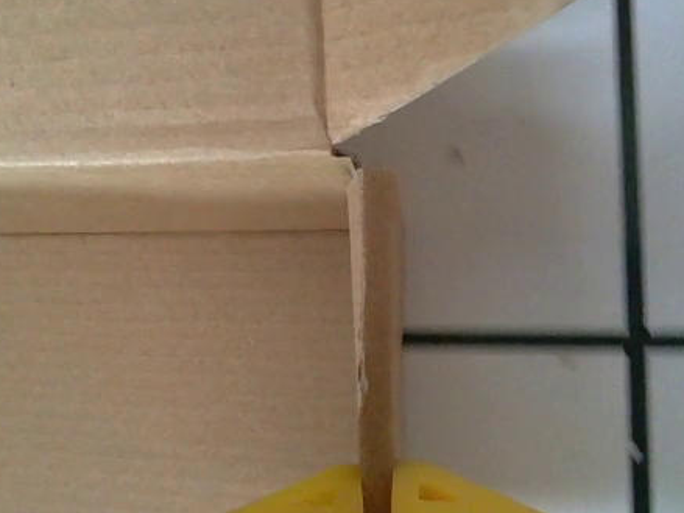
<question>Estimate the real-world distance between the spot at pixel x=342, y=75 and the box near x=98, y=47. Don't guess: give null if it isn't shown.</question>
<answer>3.8 centimetres</answer>
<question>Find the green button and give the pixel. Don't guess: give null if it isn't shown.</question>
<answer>null</answer>
